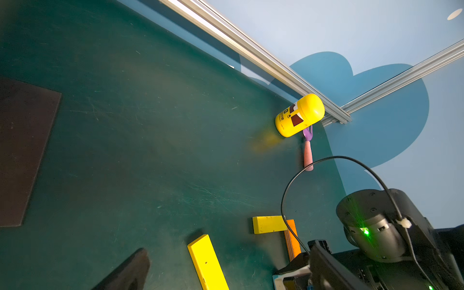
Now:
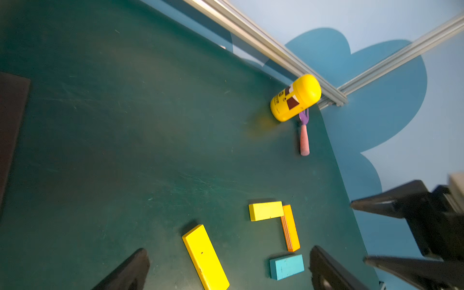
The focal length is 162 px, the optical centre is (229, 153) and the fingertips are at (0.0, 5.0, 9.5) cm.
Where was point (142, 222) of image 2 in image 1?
[151, 228]
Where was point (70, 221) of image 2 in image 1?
[85, 223]
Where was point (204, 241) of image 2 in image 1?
[208, 251]
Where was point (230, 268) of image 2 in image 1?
[233, 280]
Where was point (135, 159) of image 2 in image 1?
[148, 168]
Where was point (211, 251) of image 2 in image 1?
[215, 261]
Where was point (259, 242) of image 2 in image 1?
[262, 255]
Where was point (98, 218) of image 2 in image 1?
[110, 222]
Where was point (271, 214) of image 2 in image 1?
[275, 228]
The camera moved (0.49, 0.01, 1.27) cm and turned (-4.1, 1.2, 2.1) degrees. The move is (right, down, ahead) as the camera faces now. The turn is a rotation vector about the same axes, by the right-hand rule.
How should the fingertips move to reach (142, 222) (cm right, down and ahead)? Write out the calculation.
Match in image 1: (151, 228)
Lens distortion: small, but non-square pixels can throw off triangulation
Depth by eye ≈ 19.7 cm
Right of the camera ≈ -10.5 cm
Down from the camera ≈ 7.8 cm
From the fingertips = (right, down, depth) - fingertips = (-10.5, 7.8, 19.7) - (0.0, 5.0, 9.5) = (-10.5, 2.8, 10.2) cm
Would the fingertips close on that exact spot? no
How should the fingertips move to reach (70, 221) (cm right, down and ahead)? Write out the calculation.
Match in image 1: (85, 223)
Lens distortion: small
Corrected for the turn = (85, 223) rotated by (4.1, -1.2, -2.1) degrees = (86, 216)
Parallax in x = 86 - 70 = 16 px
Pixels from centre = 86 - 229 = -143 px
Depth = (focal length * move right - pixels from centre * move ahead) / parallax = (162 * 0.49 - (-143) * 1.27) / 16 = (79.38 - (-181.61)) / 16 = 260.99 / 16 = 16.3 cm
Right of the camera ≈ -16.0 cm
Down from the camera ≈ 6.3 cm
From the fingertips = (right, down, depth) - fingertips = (-16.0, 6.3, 16.3) - (0.0, 5.0, 9.5) = (-16.0, 1.3, 6.8) cm
Would the fingertips close on that exact spot? no
